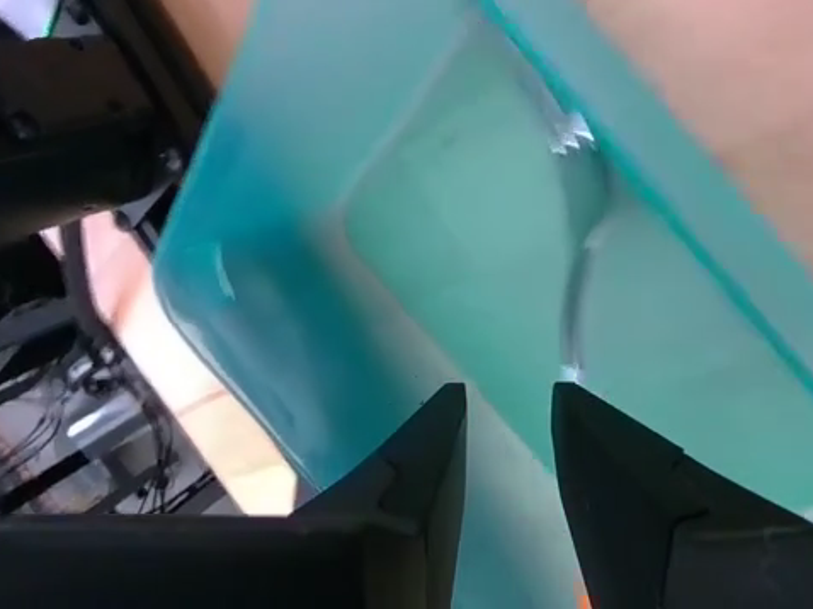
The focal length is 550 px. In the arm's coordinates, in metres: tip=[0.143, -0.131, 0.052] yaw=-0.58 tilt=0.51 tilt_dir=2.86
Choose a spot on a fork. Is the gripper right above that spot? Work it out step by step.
Fork: at (575, 184)
Going straight down, the gripper lands at: (597, 278)
Gap right in the image ≈ -0.010 m
Gap up in the image ≈ 0.026 m
Image right, in the arm's axes = (cos(yaw), sin(yaw)) = (cos(-0.58), sin(-0.58)) = (0.836, -0.548)
Image up, in the arm's axes = (-sin(yaw), cos(yaw)) = (0.548, 0.836)
Move = gap right · image right + gap up · image up = -0.010 · (0.836, -0.548) + 0.026 · (0.548, 0.836) = (0.006, 0.027) m
Goal = tip + move = (0.143, -0.131) + (0.006, 0.027) = (0.149, -0.104) m
Length of the move = √(0.006² + 0.027²) = 0.028 m
Lined up (within 0.02 m)? 0.028 ≥ 0.02, so no
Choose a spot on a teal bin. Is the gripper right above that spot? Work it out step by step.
Teal bin: at (415, 218)
Going straight down, the gripper lands at: (597, 278)
Gap right in the image ≈ -0.061 m
Gap up in the image ≈ 0.009 m
Image right, in the arm's axes = (cos(yaw), sin(yaw)) = (cos(-0.58), sin(-0.58)) = (0.836, -0.548)
Image up, in the arm's axes = (-sin(yaw), cos(yaw)) = (0.548, 0.836)
Move = gap right · image right + gap up · image up = -0.061 · (0.836, -0.548) + 0.009 · (0.548, 0.836) = (-0.046, 0.041) m
Goal = tip + move = (0.143, -0.131) + (-0.046, 0.041) = (0.097, -0.090) m
Length of the move = √((-0.046)² + 0.041²) = 0.062 m
Lined up (within 0.02 m)? 0.062 ≥ 0.02, so no
